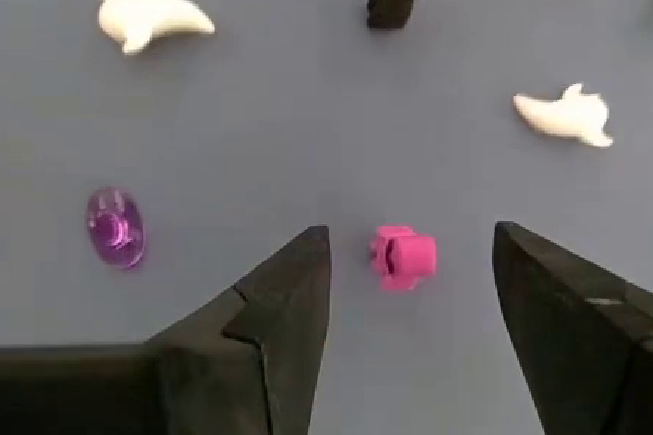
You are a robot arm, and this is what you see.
Which side of the gripper jaws is the white ghost at (x=143, y=15) on in the image, right or left?

left

Would the fingertips undershoot the level of the white ghost at (x=143, y=15) were the gripper moved 0.1 meters forward along its axis? Reply YES or NO.

NO

